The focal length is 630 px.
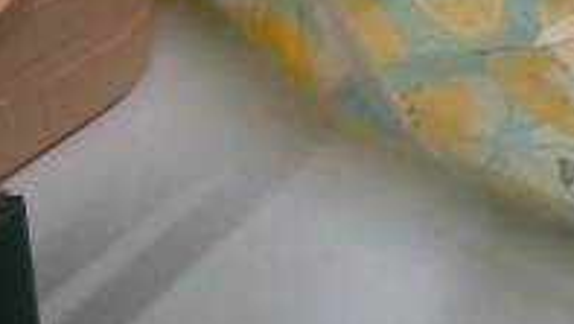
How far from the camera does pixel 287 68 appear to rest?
18.4 centimetres

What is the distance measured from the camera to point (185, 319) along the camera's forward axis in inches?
5.44

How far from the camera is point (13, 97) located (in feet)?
0.438

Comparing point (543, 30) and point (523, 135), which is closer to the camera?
point (523, 135)

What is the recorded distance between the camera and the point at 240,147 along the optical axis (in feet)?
0.548

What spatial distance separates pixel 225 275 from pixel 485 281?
0.204ft

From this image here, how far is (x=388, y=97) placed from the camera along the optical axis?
172 millimetres

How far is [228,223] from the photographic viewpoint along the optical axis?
0.153 metres

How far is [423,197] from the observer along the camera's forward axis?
0.164 m

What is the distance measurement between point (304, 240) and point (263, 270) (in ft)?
0.042

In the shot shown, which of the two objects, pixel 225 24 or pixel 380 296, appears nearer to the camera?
pixel 380 296

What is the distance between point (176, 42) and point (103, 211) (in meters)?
0.060

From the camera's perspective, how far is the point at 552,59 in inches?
7.81

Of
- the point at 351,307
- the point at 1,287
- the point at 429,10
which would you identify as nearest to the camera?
the point at 1,287

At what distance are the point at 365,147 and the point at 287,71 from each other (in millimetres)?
34

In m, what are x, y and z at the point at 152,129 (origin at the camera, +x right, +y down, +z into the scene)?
(-0.035, -0.008, 0.167)

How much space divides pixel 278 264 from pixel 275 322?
15mm

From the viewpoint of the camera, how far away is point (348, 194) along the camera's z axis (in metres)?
0.162

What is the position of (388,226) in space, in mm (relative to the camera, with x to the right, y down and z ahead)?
(25, 16, 158)

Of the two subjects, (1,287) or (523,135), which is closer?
(1,287)

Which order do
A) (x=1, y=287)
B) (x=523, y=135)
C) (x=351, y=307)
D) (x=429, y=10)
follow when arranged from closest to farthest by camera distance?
(x=1, y=287) < (x=351, y=307) < (x=523, y=135) < (x=429, y=10)

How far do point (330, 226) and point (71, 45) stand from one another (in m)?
0.073

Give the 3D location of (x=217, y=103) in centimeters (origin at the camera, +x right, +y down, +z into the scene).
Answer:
(-1.9, -1.6, 17.5)
